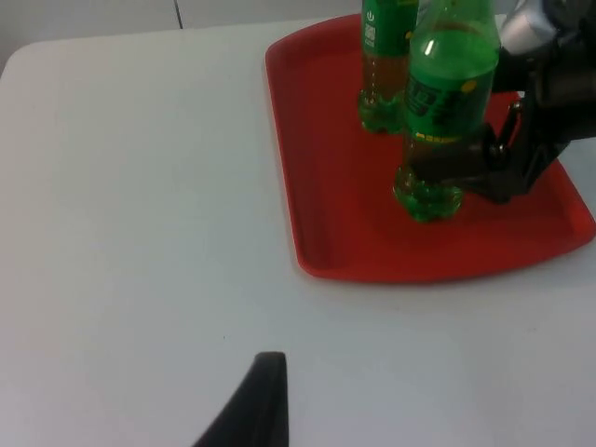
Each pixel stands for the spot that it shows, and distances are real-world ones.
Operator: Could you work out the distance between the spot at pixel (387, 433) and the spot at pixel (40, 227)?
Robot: 13.9 in.
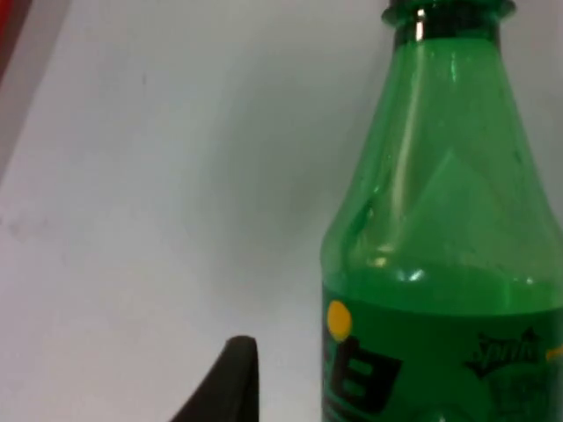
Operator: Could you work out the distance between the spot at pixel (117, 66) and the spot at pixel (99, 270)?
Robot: 2.6 in.
